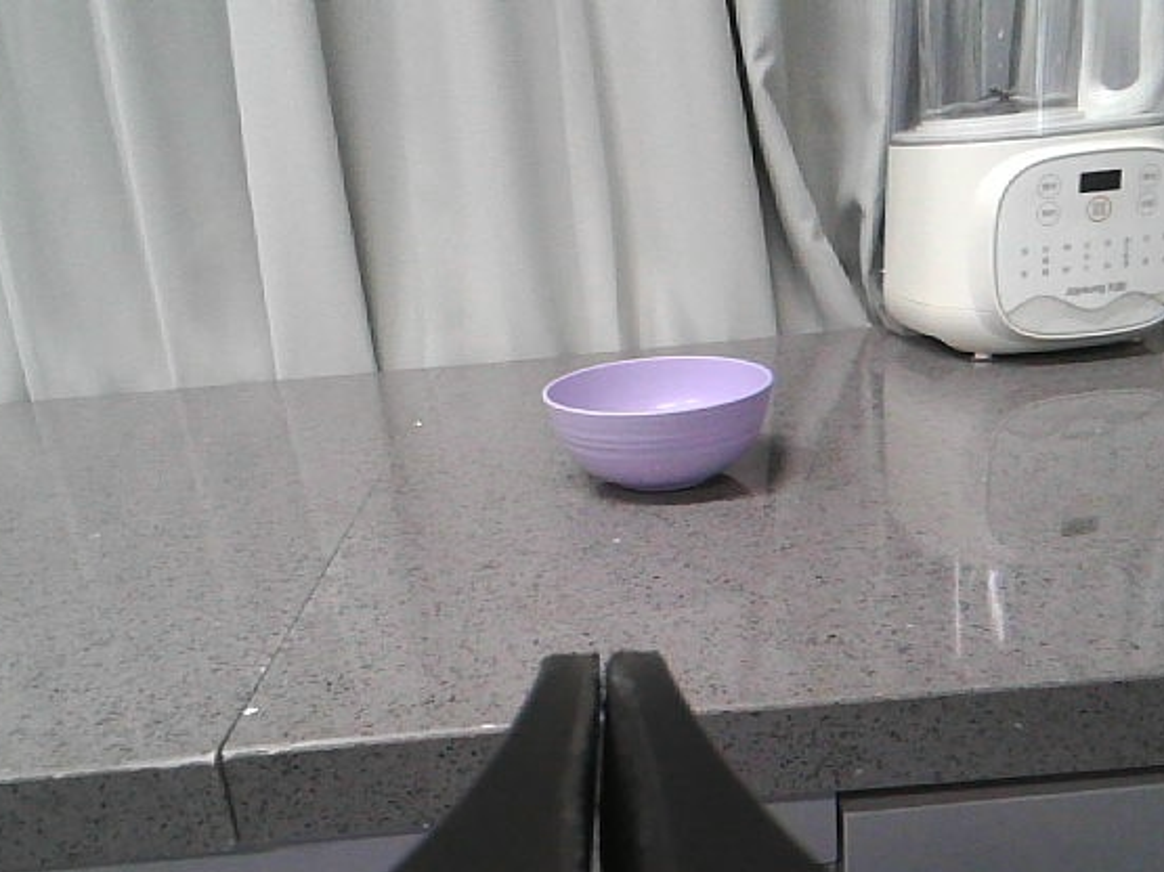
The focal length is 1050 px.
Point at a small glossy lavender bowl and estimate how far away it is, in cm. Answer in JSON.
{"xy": [655, 424], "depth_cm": 55.3}
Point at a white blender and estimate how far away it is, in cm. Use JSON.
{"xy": [1037, 168], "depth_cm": 75.3}
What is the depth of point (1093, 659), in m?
0.40
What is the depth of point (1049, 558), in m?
0.48
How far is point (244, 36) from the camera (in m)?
0.90
